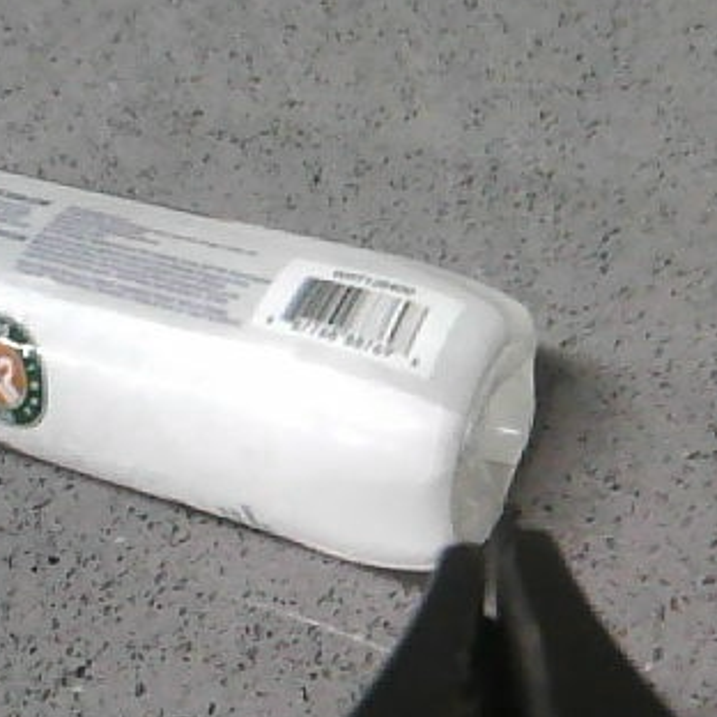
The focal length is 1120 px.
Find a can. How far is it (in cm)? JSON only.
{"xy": [329, 396], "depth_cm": 23.5}
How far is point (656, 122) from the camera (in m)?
0.361
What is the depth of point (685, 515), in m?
0.281
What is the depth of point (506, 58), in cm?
38.9
